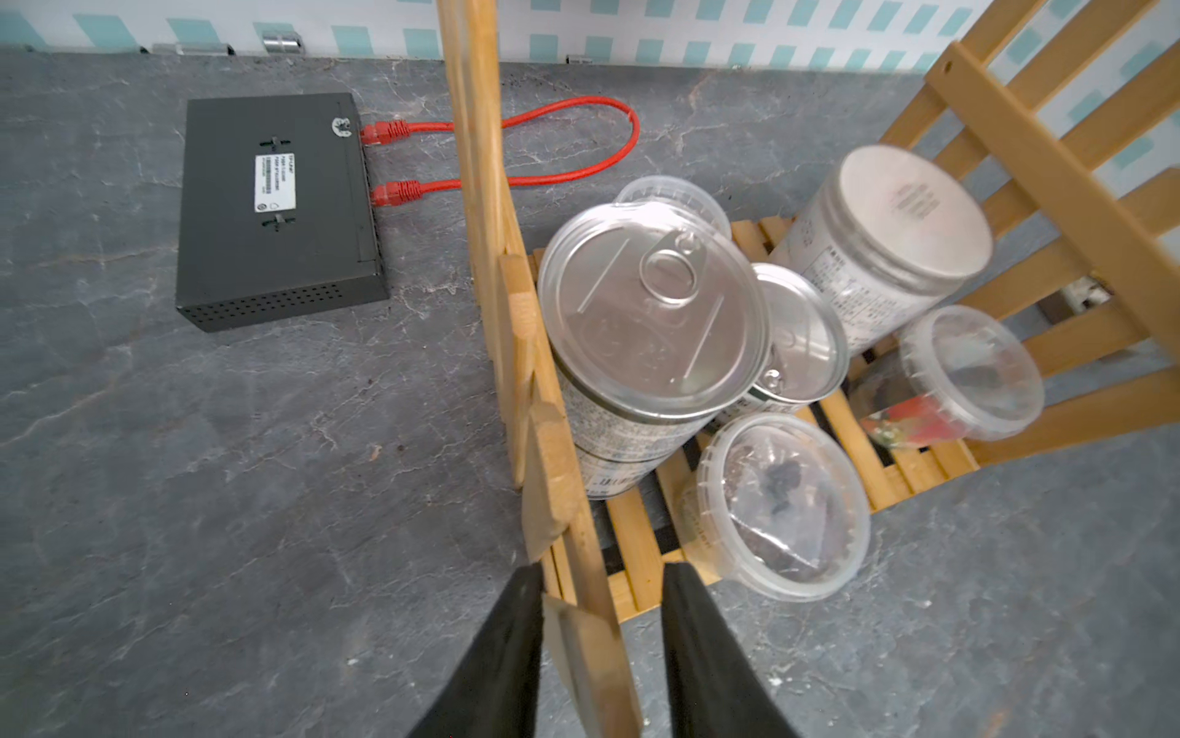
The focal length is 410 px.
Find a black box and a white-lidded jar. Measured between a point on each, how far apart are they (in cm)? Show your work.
Black box: pixel (280, 254), depth ≈ 23.7 cm
White-lidded jar: pixel (887, 242), depth ≈ 19.3 cm
Gap in the image plane ≈ 31.9 cm
Depth gap = 23.7 - 19.3 = 4.4 cm
Straight-line distance = √(gap in the image plane² + depth gap²) = √(31.9² + 4.4²) = 32.2 cm
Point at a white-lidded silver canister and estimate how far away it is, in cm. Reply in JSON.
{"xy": [653, 305], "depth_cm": 13.2}
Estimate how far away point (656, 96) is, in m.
0.414
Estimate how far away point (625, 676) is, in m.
0.076
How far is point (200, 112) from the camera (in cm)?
27.0
